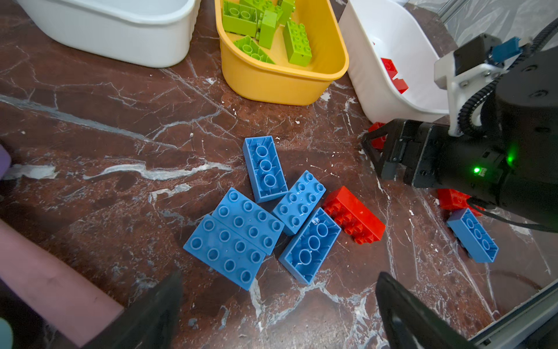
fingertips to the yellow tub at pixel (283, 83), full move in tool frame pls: Right: 0.4 inches, then up: 2.9 inches, then forward: 7.3 inches
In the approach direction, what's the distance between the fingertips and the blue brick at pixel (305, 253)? About 3.0 inches
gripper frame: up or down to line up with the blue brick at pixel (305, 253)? Down
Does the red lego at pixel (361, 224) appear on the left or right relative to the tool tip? Right
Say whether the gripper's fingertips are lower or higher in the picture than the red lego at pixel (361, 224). Lower
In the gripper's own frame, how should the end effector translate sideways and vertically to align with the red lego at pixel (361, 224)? Right: 3.6 inches, then down: 2.1 inches
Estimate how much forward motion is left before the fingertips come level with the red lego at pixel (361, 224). About 4.1 inches
